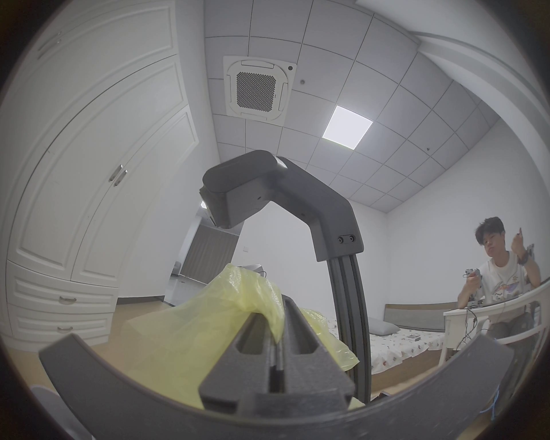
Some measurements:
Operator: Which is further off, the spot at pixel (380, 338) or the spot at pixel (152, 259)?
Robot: The spot at pixel (152, 259).
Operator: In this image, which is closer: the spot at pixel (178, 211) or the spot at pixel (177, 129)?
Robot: The spot at pixel (177, 129).
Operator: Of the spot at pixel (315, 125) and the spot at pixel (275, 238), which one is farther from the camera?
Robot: The spot at pixel (275, 238).
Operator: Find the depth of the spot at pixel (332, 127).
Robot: 1.8m.
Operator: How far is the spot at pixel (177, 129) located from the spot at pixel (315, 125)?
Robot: 1.8m.
